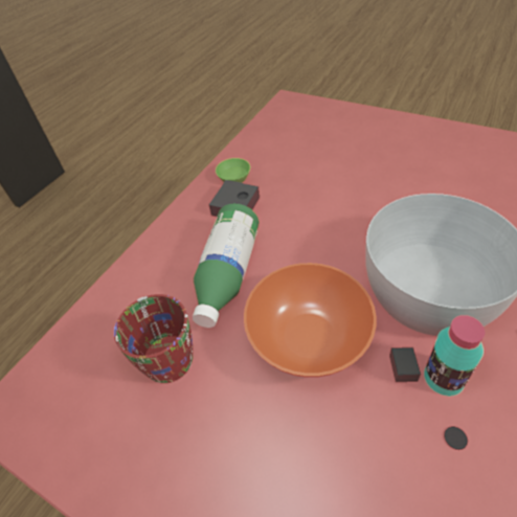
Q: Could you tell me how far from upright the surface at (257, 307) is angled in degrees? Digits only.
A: 27
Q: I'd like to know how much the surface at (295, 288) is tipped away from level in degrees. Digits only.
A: 53
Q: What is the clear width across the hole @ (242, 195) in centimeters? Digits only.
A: 2.0
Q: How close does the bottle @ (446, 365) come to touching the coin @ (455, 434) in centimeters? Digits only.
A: 3.2
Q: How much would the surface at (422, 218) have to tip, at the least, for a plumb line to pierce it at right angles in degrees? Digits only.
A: 81
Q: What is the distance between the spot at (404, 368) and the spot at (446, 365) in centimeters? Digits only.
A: 5.4
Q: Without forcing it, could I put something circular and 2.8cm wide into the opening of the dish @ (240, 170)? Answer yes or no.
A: Yes
